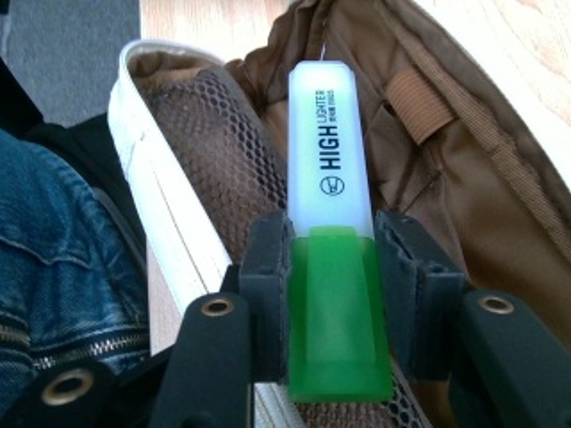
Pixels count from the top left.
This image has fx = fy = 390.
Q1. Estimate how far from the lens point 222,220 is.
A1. 0.143 m

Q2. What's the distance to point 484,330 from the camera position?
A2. 0.060 m

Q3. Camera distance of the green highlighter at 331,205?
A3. 0.100 m

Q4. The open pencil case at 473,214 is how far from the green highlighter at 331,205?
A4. 0.066 m

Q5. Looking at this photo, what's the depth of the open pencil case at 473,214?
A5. 0.136 m

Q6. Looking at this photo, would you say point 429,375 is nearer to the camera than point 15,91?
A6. Yes

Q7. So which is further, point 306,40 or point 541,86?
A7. Point 541,86

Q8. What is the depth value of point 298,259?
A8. 0.090 m

